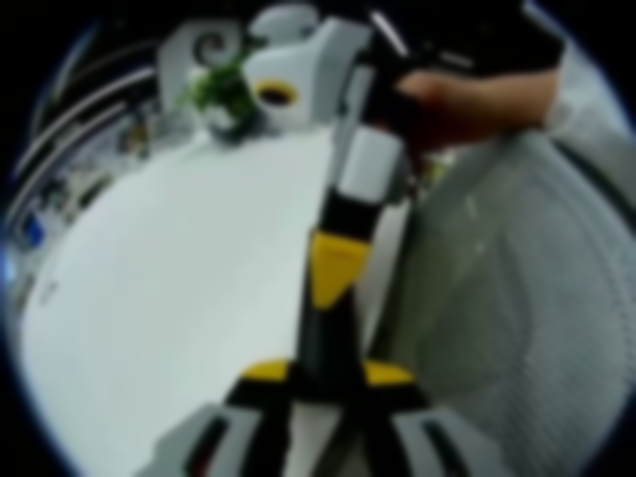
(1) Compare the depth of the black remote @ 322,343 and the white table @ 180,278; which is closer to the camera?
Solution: black remote
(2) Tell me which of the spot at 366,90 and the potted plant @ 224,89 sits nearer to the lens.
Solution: spot at 366,90
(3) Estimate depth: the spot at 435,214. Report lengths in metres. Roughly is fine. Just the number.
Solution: 0.18
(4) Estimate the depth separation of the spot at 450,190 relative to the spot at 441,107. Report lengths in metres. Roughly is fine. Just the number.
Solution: 0.08
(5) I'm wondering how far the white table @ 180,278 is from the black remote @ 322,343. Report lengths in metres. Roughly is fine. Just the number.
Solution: 0.17
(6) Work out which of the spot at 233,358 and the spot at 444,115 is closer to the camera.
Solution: spot at 444,115
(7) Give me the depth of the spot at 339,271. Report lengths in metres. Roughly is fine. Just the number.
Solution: 0.11
